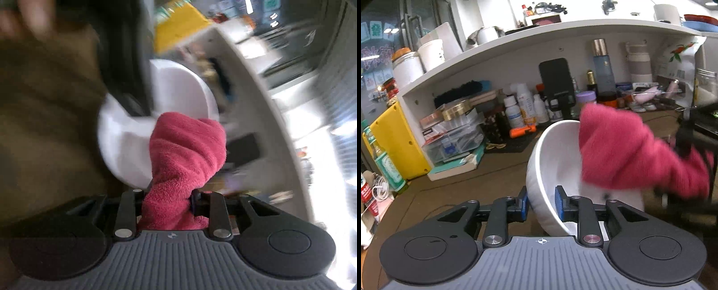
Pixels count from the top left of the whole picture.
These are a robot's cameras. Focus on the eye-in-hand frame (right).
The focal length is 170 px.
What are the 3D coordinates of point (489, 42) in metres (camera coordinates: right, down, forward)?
(-0.103, -0.207, 0.256)

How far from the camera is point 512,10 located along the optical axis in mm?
2177

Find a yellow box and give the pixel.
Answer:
[394, 142]

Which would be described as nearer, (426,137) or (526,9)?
(426,137)

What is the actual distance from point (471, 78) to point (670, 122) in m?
0.55

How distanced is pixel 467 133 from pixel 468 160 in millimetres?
61

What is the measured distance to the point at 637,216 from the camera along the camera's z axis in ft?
0.24

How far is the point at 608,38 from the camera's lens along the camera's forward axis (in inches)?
16.07

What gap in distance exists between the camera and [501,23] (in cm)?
228.7

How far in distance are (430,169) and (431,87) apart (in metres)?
0.26

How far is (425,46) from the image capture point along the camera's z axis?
27.5cm

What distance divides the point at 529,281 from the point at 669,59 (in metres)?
0.58

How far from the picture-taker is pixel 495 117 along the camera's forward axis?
1.320 feet

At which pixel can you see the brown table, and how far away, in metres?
(454, 187), 0.292 metres

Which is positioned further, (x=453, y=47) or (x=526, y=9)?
(x=526, y=9)

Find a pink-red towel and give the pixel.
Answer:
(624,154)

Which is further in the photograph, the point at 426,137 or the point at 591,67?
the point at 591,67

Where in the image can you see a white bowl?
[552, 160]

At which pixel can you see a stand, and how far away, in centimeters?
(557, 82), 34.4 centimeters

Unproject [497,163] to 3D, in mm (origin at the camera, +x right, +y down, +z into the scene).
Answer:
(-94, 27, 332)

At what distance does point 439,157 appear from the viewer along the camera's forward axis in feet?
1.16

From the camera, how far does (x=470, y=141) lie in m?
0.35
